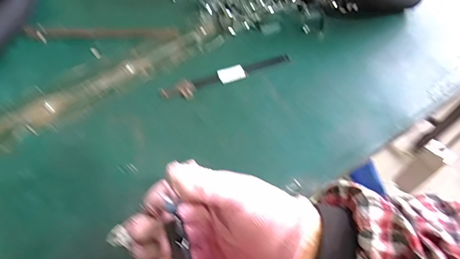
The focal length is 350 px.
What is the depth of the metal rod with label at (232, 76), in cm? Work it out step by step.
Edge pixels: (162, 97), (288, 56)
Real size ≈ 17.1 cm
Size in the image = sqrt((288 - 162)^2 + (97 - 56)^2) = 133 px
Distance from the camera = focal length * real size / size in the image = 350 * 17.1 / 133 = 45.0 cm
